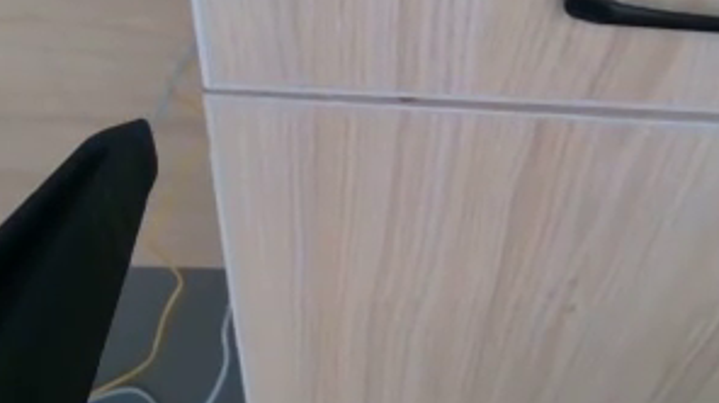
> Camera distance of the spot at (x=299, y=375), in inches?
Depth: 22.7 inches.
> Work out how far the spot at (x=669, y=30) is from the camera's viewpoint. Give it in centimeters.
About 32.0 centimeters from the camera.
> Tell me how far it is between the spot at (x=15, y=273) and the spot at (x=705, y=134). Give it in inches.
Approximately 13.9 inches.
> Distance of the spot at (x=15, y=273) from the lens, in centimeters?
Somewhere near 9.8 centimeters.
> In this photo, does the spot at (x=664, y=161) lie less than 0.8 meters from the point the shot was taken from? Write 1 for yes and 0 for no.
1
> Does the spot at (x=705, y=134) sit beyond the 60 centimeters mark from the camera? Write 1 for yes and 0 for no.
0
